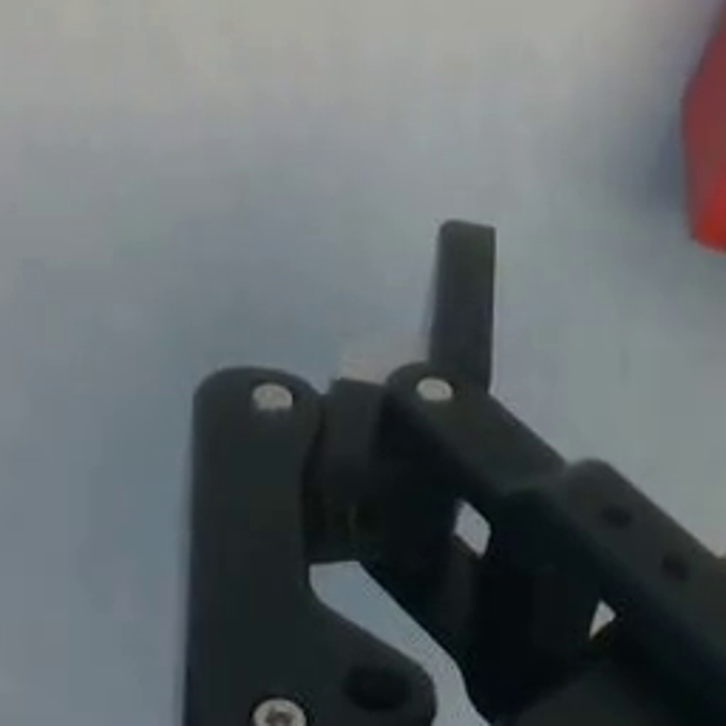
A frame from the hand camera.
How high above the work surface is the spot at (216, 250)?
It's 0.0 centimetres up.

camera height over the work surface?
The camera is at 29.3 centimetres.

